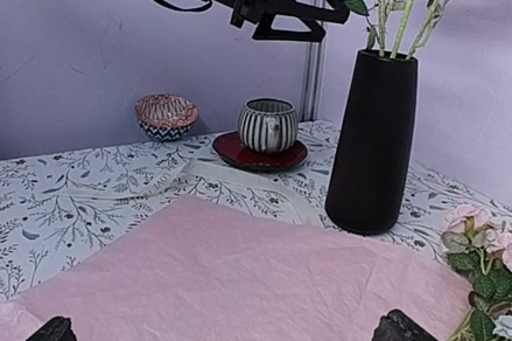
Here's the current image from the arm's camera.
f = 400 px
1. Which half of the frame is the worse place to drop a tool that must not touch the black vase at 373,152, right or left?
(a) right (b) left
a
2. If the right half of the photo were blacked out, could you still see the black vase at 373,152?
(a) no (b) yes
a
